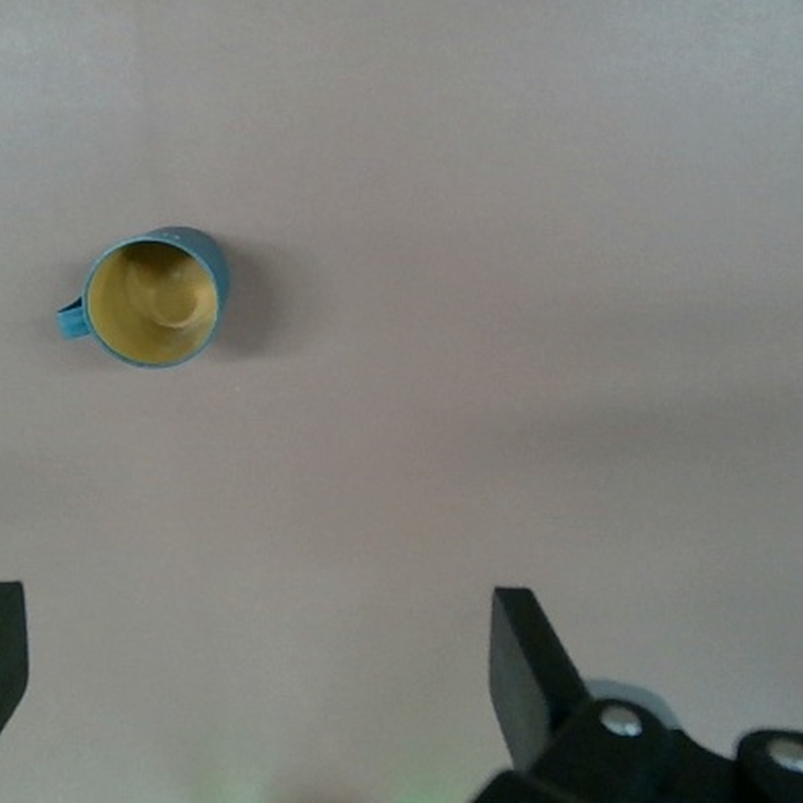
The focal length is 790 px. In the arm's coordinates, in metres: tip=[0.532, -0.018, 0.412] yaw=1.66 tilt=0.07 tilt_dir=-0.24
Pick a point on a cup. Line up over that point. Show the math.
Cup: pixel (154, 297)
Where the gripper would land: (311, 295)
Offset right in the picture: about -0.114 m
Offset up in the picture: about -0.001 m
Picture right, in the arm's axes = (cos(yaw), sin(yaw)) = (cos(1.66), sin(1.66)) = (-0.089, 0.996)
Picture up, in the arm's axes = (-sin(yaw), cos(yaw)) = (-0.996, -0.089)
Move = offset right * picture right + offset up * picture up = -0.114 * (-0.089, 0.996) + (-0.001) * (-0.996, -0.089) = (0.011, -0.113) m
New position = tip + move = (0.532, -0.018) + (0.011, -0.113) = (0.543, -0.131) m
Distance to move = sqrt(0.011^2 + (-0.113)^2) = 0.114 m
Already lined up (within 0.02 m)? 0.114 >= 0.02, so no
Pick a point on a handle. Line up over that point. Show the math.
Handle: pixel (72, 321)
Where the gripper would land: (311, 295)
Offset right in the picture: about -0.148 m
Offset up in the picture: about -0.004 m
Picture right, in the arm's axes = (cos(yaw), sin(yaw)) = (cos(1.66), sin(1.66)) = (-0.089, 0.996)
Picture up, in the arm's axes = (-sin(yaw), cos(yaw)) = (-0.996, -0.089)
Move = offset right * picture right + offset up * picture up = -0.148 * (-0.089, 0.996) + (-0.004) * (-0.996, -0.089) = (0.017, -0.147) m
New position = tip + move = (0.532, -0.018) + (0.017, -0.147) = (0.549, -0.165) m
Distance to move = sqrt(0.017^2 + (-0.147)^2) = 0.148 m
Already lined up (within 0.02 m)? 0.148 >= 0.02, so no
